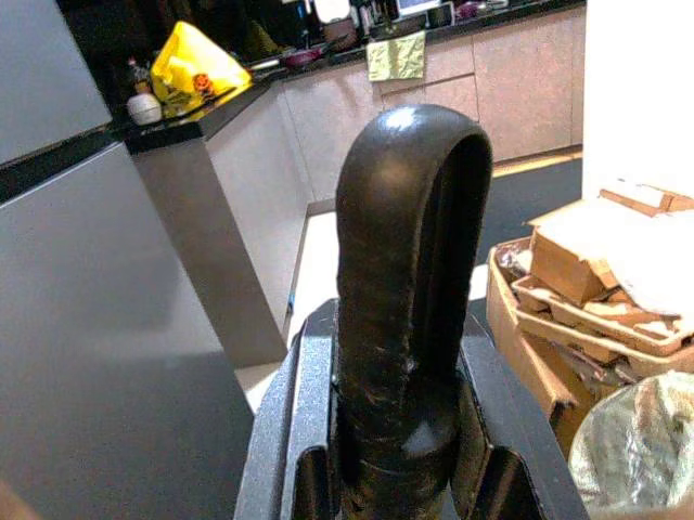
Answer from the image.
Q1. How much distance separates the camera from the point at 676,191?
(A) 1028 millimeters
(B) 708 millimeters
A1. (A) 1028 millimeters

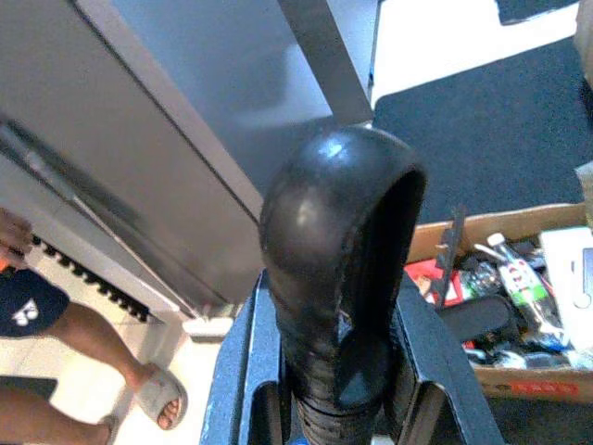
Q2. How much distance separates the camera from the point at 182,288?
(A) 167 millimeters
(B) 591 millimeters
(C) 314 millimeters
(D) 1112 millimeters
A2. (D) 1112 millimeters

